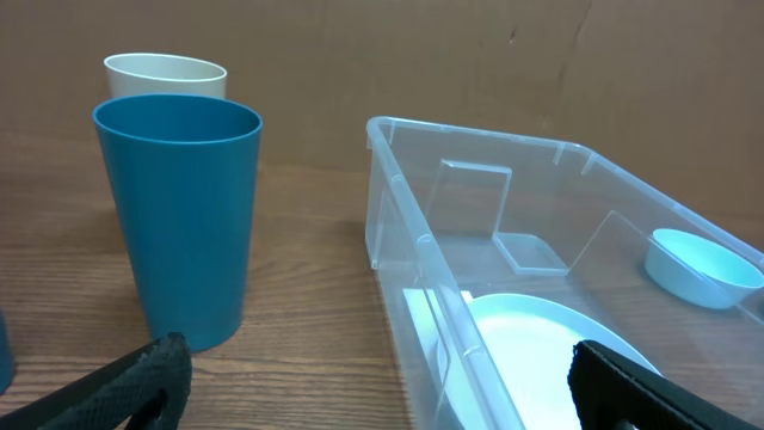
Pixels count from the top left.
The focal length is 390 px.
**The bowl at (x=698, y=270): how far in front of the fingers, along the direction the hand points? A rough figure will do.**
Approximately 19 cm.

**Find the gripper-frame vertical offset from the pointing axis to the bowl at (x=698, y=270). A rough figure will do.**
For the arm to point straight at the bowl at (x=698, y=270), its up/down shift in the gripper frame is 10 cm down.

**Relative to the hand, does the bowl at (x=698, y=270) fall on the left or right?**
Hmm, right.

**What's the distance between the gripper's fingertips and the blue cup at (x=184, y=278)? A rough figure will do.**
About 19 cm.

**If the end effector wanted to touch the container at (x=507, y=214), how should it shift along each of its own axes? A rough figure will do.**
The TCP reaches the container at (x=507, y=214) after a tool-frame translation of 16 cm to the right, 14 cm down and 38 cm forward.

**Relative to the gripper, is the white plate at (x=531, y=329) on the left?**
No

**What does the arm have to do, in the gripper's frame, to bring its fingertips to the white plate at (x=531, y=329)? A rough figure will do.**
Go 13 cm to the right, 16 cm down and 19 cm forward.

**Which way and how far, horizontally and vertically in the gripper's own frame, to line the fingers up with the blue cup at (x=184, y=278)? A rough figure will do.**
To center the blue cup at (x=184, y=278) on the tool axis, the gripper moves 13 cm to the left and 7 cm down.

